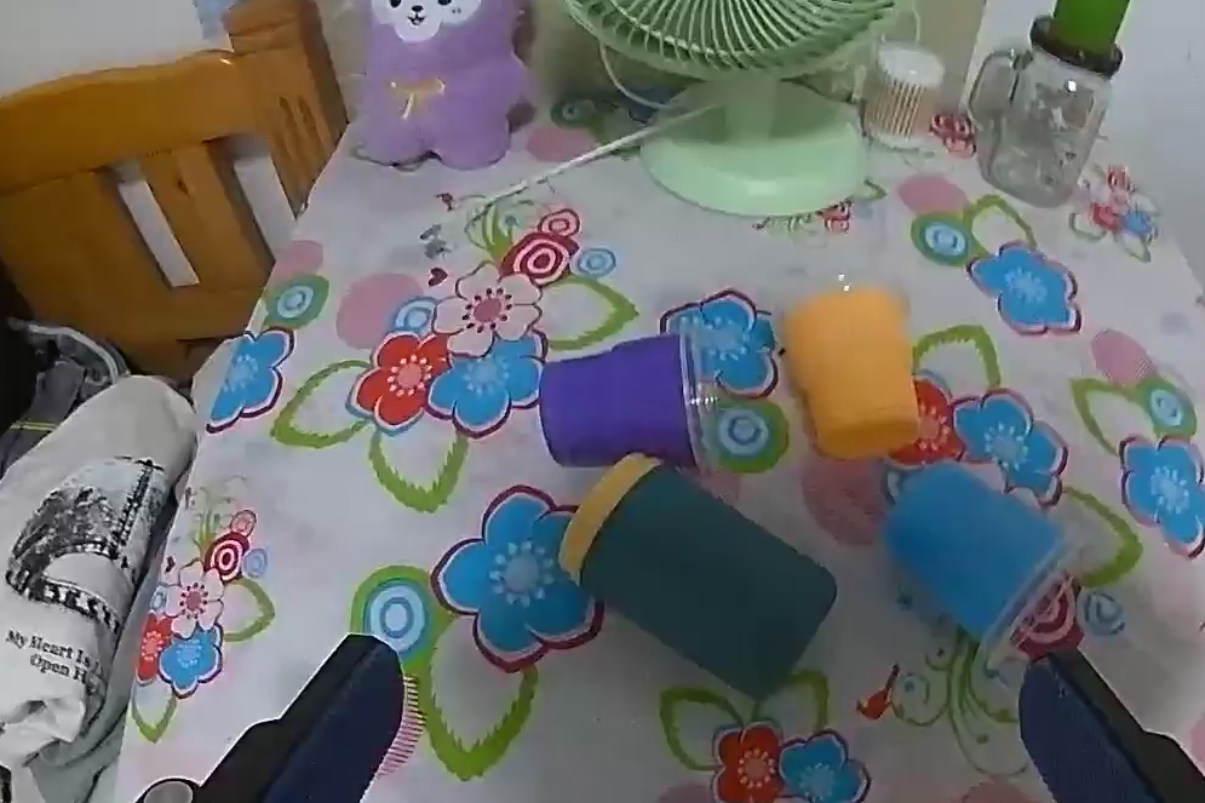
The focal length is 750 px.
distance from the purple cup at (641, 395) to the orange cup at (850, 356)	10.7 cm
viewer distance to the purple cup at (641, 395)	34.0 cm
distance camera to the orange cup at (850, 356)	36.6 cm
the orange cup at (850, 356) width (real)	6.2 cm
